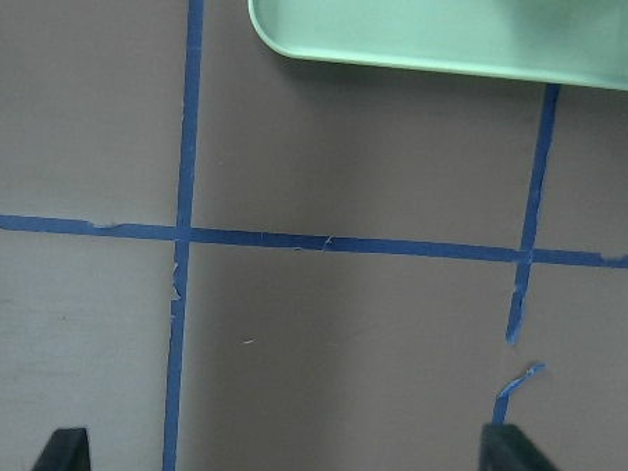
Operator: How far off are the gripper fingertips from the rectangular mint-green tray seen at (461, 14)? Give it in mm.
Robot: 358
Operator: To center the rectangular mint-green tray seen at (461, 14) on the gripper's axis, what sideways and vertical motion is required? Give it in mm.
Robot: right: 126 and up: 156
